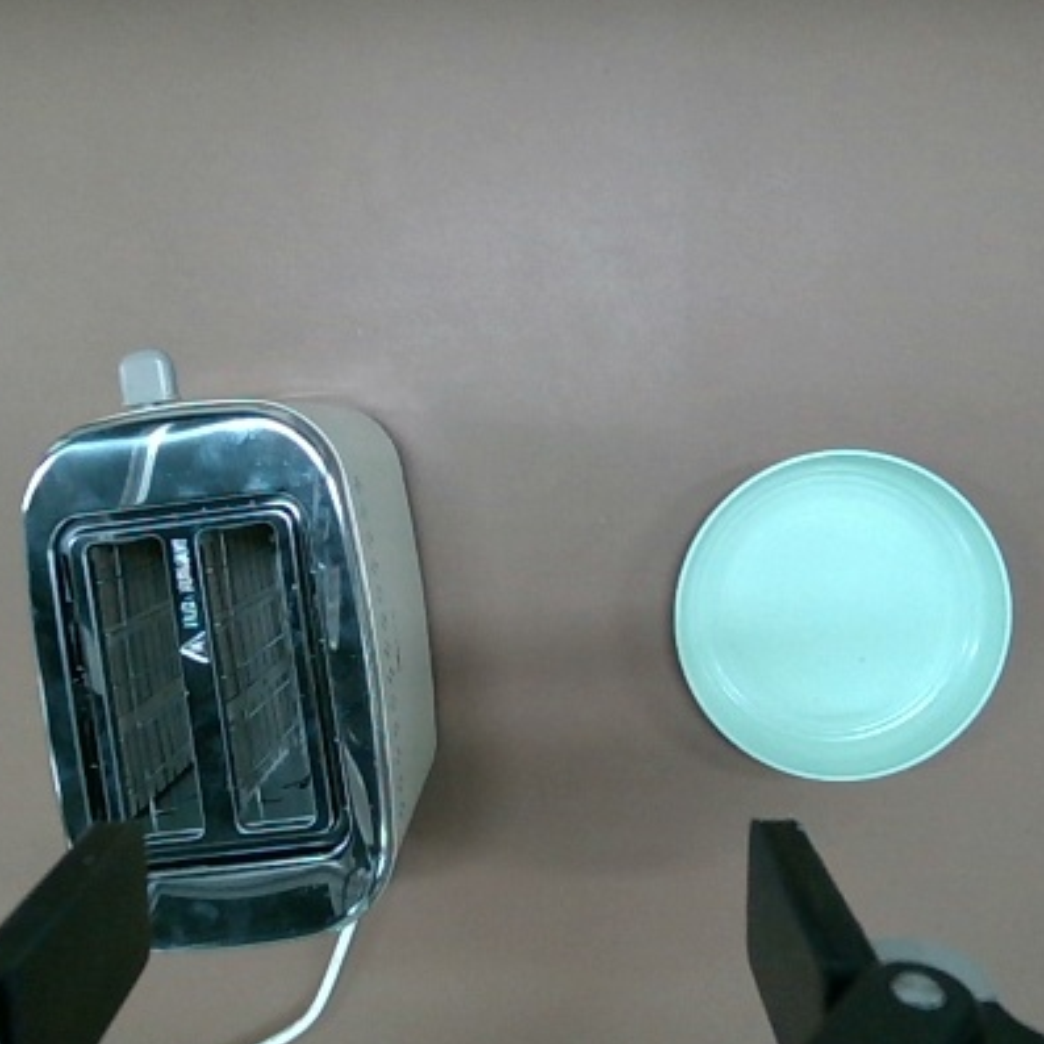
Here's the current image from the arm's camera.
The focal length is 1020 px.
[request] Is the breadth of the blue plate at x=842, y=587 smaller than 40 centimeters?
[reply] Yes
